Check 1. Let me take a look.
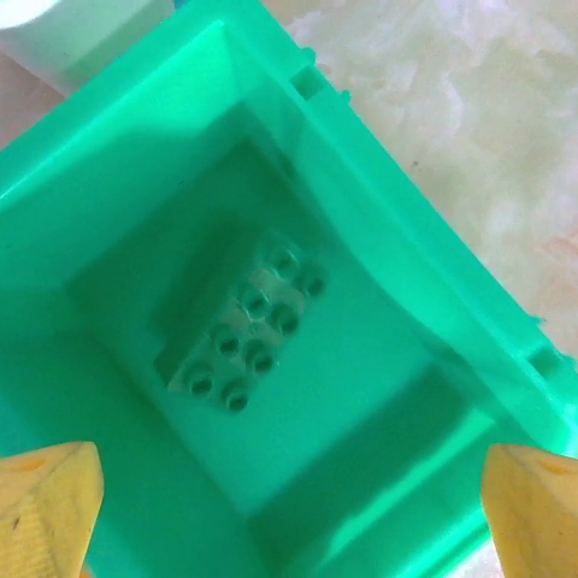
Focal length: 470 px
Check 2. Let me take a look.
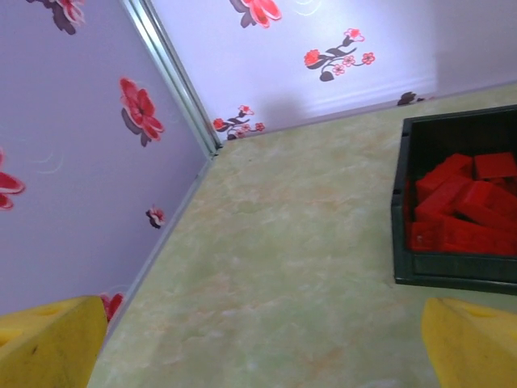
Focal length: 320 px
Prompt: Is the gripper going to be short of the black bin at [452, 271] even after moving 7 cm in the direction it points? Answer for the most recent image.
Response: yes

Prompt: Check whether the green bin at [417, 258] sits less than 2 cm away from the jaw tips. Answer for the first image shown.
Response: no

